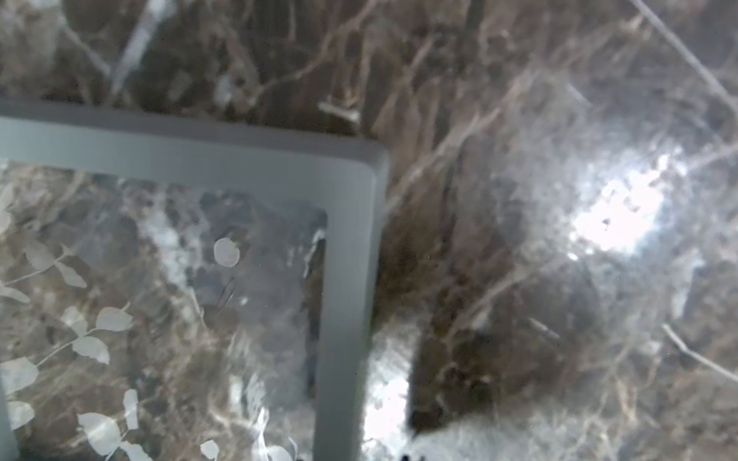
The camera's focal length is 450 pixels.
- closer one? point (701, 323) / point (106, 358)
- Point (701, 323).
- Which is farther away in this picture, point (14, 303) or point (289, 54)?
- Point (14, 303).
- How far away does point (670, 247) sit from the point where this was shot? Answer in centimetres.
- 8.5cm.
